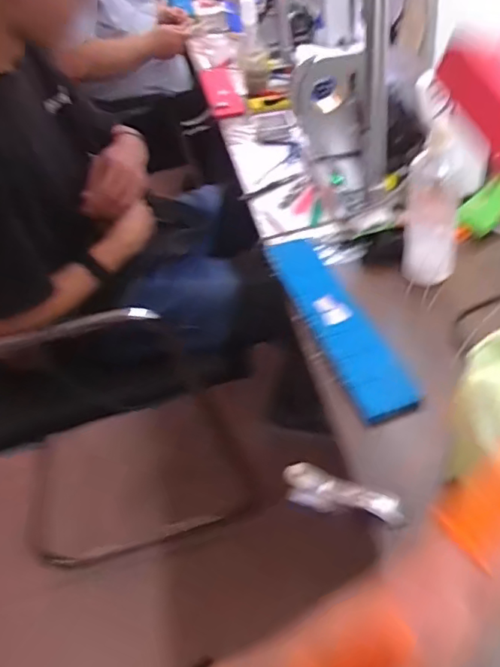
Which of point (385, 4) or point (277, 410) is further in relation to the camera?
point (277, 410)

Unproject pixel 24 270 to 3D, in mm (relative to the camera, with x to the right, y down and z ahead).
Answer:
(-478, -138, 1230)

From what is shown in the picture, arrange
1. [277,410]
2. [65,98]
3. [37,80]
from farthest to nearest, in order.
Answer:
[277,410]
[65,98]
[37,80]

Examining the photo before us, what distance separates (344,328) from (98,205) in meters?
0.400

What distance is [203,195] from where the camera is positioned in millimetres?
1198

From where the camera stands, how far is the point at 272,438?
1140 mm

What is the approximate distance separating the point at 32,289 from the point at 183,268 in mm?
456

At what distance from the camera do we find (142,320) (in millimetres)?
905

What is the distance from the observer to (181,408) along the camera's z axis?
130.8 centimetres

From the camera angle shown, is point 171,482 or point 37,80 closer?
point 37,80

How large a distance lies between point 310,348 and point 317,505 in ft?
0.638

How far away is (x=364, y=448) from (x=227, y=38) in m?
1.522

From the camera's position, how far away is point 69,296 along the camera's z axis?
0.850m

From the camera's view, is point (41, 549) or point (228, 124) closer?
point (228, 124)

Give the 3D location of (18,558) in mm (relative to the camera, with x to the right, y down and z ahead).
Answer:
(-527, 508, 1395)

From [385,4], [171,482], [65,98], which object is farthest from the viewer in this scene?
[171,482]

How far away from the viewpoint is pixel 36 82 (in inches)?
33.49

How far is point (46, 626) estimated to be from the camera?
1705 millimetres

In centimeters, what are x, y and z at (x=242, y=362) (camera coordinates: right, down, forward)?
(-1.2, 5.1, 104.1)

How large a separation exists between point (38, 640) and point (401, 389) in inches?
61.98

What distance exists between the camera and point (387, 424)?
23.58 inches

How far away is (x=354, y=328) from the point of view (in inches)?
27.21

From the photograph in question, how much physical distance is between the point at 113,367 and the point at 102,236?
207mm
